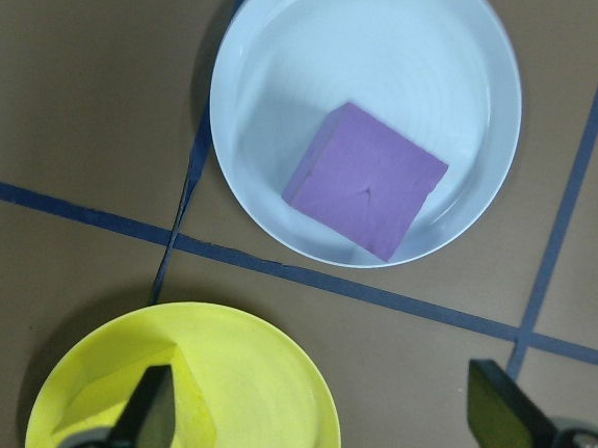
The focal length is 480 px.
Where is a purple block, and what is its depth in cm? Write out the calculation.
Position in the image: (365, 181)
Edges: (332, 229), (395, 130)
Span in the image = sqrt((395 - 332)^2 + (229 - 130)^2) = 117 px
Real span: about 5.8 cm
Distance = focal length * real span / span in the image = 480 * 5.8 / 117 = 23.8 cm
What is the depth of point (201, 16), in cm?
28.9
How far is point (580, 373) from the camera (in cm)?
32.6
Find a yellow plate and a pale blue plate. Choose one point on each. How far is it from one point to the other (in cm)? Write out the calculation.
Yellow plate: at (290, 365), depth: about 30.1 cm
Pale blue plate: at (446, 42), depth: about 29.6 cm
Offset in the image plane: about 22.3 cm
Depth offset = 30.1 - 29.6 = 0.5 cm
Straight-line distance = sqrt(offset in the image plane^2 + depth offset^2) = sqrt(22.3^2 + 0.5^2) = 22.3 cm
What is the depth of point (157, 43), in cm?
28.8
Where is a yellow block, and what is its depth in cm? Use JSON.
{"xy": [191, 392], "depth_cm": 29.0}
